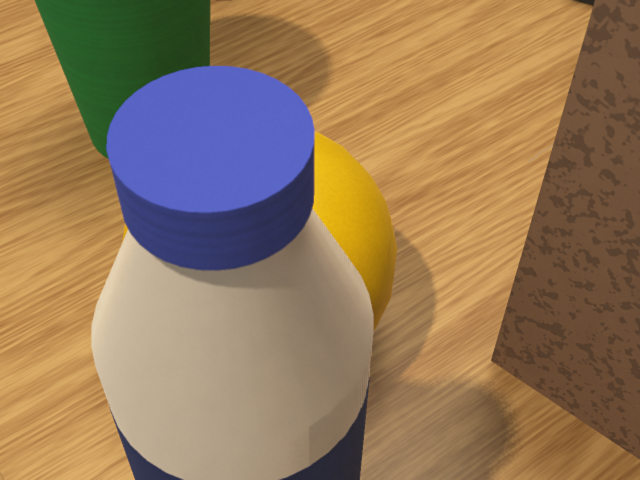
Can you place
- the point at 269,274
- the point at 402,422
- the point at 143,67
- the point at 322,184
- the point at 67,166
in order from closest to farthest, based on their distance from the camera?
1. the point at 269,274
2. the point at 322,184
3. the point at 402,422
4. the point at 143,67
5. the point at 67,166

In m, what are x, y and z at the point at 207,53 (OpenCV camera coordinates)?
(-0.040, -0.066, 0.324)

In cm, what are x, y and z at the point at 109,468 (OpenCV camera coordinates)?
(-6.2, 6.7, 26.8)

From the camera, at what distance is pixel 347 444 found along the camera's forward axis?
17.7cm

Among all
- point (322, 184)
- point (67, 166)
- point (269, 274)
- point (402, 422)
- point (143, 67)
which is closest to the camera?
point (269, 274)

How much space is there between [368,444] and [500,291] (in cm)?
7.3

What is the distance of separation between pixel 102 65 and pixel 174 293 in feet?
0.586

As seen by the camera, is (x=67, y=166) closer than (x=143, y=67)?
No

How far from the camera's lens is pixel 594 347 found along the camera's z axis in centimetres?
25.3

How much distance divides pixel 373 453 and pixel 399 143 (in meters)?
0.130

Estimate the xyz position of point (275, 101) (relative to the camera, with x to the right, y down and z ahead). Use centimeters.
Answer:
(-0.7, -2.1, 13.7)

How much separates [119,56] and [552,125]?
0.169 meters

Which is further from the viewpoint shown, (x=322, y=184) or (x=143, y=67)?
(x=143, y=67)

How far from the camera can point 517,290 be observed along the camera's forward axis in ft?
0.853

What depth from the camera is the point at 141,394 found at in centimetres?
15.3

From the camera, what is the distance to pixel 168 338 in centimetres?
14.5

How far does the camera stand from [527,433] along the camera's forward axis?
27.6 centimetres

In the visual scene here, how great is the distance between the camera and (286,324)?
0.146 meters

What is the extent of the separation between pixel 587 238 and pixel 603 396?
6.0cm

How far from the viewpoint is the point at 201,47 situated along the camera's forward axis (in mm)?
315

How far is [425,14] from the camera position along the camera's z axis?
0.403 m

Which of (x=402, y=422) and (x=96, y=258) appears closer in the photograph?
(x=402, y=422)
